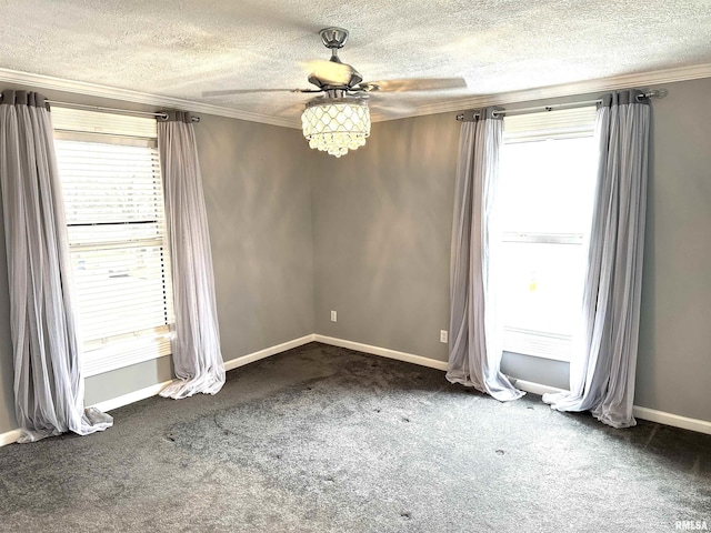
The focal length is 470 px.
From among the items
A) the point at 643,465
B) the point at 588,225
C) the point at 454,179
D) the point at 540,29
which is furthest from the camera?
the point at 454,179

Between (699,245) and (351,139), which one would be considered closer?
(351,139)

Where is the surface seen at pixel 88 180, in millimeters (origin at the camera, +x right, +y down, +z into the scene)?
(-1931, -622, 3430)

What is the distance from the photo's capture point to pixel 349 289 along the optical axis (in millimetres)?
5020

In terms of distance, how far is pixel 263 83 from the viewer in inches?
128

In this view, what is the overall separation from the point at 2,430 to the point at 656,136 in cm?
474

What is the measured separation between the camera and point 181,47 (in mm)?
2465

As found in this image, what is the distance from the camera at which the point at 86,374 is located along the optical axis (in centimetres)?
347

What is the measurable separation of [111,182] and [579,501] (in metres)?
3.69

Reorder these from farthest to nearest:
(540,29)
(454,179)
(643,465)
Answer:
1. (454,179)
2. (643,465)
3. (540,29)

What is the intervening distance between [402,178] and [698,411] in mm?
2886

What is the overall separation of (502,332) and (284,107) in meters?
2.68

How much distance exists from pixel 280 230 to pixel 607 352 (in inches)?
123

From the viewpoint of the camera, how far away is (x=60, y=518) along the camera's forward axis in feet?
7.84

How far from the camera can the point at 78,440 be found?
3.15m

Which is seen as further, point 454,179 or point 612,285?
point 454,179

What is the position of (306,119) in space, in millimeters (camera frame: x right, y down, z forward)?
(-248, -739, 2381)

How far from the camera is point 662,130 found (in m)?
3.16

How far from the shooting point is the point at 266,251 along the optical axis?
187 inches

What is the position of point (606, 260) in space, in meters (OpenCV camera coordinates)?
(1.74, -0.04, 3.29)

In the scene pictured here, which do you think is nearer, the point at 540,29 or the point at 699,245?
the point at 540,29

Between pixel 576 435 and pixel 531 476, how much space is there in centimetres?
66

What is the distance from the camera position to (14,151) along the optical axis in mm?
2953
